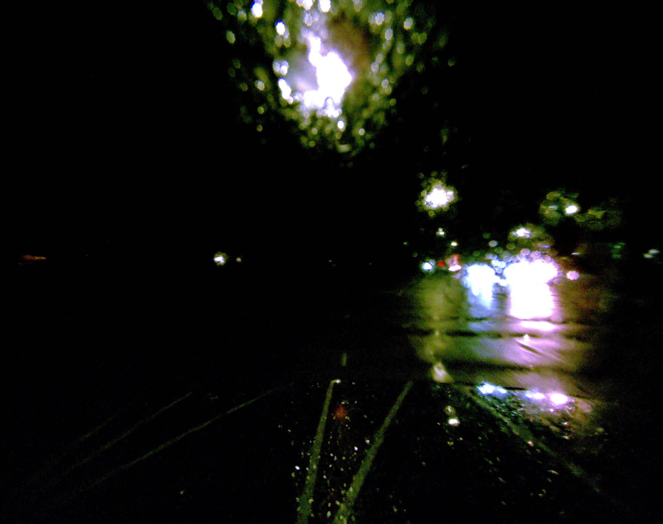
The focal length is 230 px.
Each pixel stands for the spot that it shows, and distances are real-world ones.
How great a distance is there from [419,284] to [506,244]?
6972 cm

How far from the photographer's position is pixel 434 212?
115 feet

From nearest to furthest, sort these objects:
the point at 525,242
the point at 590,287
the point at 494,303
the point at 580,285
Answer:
1. the point at 494,303
2. the point at 590,287
3. the point at 580,285
4. the point at 525,242

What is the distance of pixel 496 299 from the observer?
10.0 meters

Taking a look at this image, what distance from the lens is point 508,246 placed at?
6915 centimetres

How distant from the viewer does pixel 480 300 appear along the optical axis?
9843 mm

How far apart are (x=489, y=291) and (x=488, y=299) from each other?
3434mm

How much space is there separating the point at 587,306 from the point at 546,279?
11.0 m

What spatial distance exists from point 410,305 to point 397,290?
4782 millimetres

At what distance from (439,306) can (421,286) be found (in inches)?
284

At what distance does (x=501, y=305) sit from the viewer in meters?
8.58

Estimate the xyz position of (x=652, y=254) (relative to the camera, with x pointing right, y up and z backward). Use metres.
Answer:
(56.45, 1.84, -41.11)

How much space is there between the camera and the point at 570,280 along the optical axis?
19445 mm

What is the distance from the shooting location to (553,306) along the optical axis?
8.46 m

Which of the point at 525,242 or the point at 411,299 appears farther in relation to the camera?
the point at 525,242

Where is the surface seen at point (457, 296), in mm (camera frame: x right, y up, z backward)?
(5802, -1494, -10814)

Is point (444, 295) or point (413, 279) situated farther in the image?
point (413, 279)

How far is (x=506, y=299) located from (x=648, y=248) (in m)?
57.8

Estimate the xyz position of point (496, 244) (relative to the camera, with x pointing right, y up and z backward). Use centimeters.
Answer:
(3081, 383, -4378)

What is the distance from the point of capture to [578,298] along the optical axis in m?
10.3

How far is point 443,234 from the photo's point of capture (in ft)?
120

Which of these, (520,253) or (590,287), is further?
(520,253)

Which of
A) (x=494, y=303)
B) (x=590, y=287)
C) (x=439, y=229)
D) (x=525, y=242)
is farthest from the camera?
(x=525, y=242)
